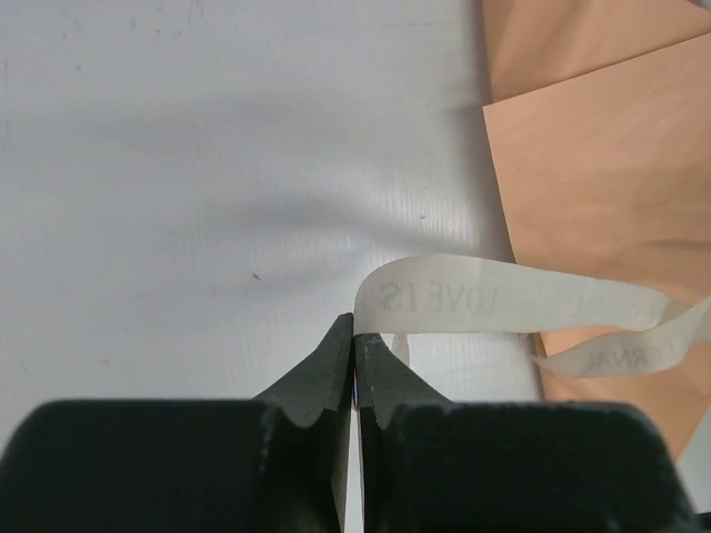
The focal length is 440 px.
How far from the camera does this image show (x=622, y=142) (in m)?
0.293

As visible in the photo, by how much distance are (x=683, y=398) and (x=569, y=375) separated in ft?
0.323

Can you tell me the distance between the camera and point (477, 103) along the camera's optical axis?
1.059 feet

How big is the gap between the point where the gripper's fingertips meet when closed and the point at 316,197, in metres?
0.191

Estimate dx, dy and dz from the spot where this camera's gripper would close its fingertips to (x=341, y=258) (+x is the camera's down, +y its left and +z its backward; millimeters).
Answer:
(-29, 11, -183)

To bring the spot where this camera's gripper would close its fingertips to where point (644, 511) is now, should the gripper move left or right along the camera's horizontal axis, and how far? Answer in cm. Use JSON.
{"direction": "right", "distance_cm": 2.0}

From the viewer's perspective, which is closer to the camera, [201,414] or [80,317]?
[201,414]

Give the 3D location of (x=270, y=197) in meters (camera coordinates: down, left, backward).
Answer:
(-0.056, 0.064, -0.320)

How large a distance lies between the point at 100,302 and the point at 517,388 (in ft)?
1.103

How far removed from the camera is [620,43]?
0.268m

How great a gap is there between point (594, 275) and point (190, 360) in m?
0.309

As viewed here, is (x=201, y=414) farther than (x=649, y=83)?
No

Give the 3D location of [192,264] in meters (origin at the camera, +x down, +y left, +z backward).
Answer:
(-0.006, 0.122, -0.322)

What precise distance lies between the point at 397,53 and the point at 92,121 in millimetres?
219

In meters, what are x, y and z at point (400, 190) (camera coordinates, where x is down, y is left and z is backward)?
(-0.062, -0.032, -0.328)

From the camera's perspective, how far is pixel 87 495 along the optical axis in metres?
0.030

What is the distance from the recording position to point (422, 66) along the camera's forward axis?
315 millimetres

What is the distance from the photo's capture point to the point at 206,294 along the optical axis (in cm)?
32.7

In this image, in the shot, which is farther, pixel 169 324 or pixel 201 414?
pixel 169 324

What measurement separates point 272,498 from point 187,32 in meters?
0.338

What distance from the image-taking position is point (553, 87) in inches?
10.85

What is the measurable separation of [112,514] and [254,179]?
306 millimetres

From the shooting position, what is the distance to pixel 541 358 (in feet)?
1.130

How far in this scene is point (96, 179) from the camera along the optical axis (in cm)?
30.6

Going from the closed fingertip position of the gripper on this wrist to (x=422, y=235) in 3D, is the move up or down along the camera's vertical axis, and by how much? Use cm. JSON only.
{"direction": "up", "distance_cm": 4.6}
